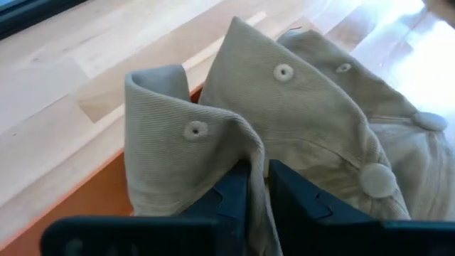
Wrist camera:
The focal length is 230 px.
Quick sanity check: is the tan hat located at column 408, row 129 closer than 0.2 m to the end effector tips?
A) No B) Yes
B)

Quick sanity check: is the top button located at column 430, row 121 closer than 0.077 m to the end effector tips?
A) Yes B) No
B)

